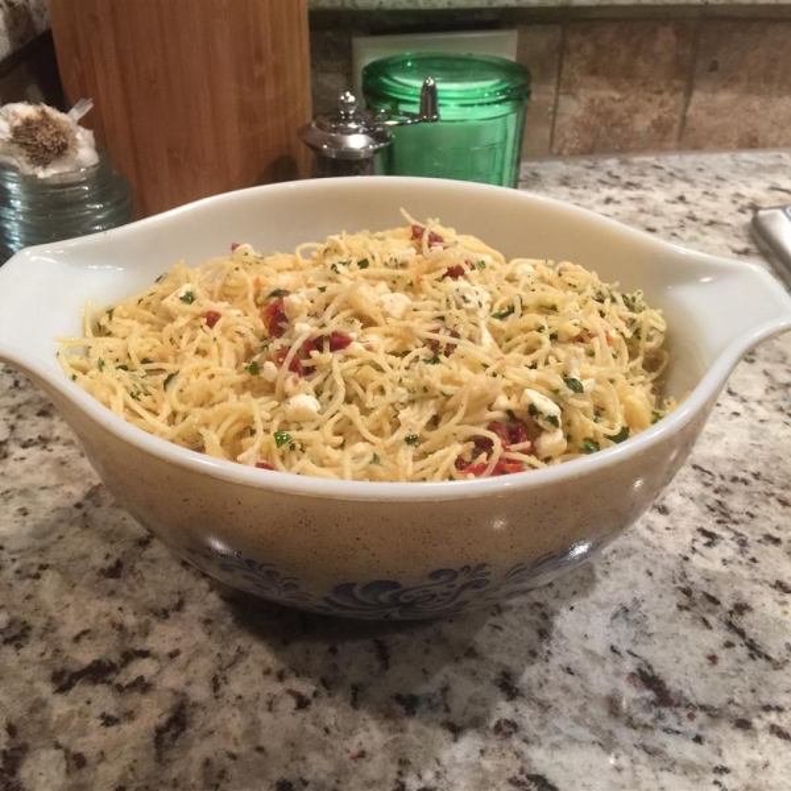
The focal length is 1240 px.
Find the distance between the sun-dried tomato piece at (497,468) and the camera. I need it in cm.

Around 47.0 centimeters.

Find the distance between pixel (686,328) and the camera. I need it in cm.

Around 52.5 centimeters.

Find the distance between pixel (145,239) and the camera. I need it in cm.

Around 55.9 centimeters.

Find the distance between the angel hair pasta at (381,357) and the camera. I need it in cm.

Around 50.4 centimeters.

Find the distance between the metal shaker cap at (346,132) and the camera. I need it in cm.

Around 69.7 centimeters.

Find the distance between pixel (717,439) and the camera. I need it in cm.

Around 60.5 centimeters.

